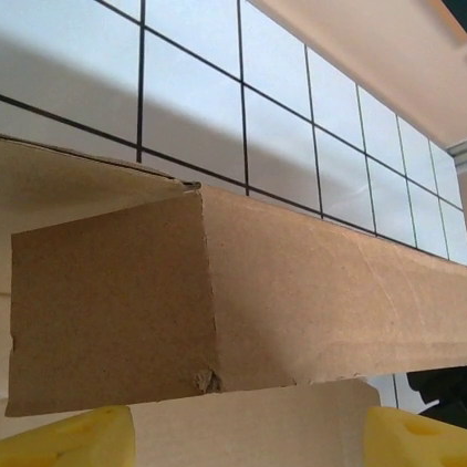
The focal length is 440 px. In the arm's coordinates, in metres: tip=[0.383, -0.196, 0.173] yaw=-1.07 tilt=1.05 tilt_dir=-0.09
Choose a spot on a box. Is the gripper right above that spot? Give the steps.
Box: at (158, 287)
Where the gripper would land: (5, 425)
Offset right in the image: about -0.018 m (as if seen from straight overhead; perspective puts the point's pixel right of the landing spot)
Offset up in the image: about 0.029 m
Image right, in the arm's axes = (cos(yaw), sin(yaw)) = (cos(-1.07), sin(-1.07)) = (0.480, -0.877)
Image up, in the arm's axes = (-sin(yaw), cos(yaw)) = (0.877, 0.480)
Move = offset right * image right + offset up * image up = -0.018 * (0.480, -0.877) + 0.029 * (0.877, 0.480) = (0.017, 0.030) m
Goal = tip + move = (0.383, -0.196) + (0.017, 0.030) = (0.400, -0.166) m
Length of the move = sqrt(0.017^2 + 0.030^2) = 0.034 m
Lined up (within 0.02 m)? 0.034 >= 0.02, so no
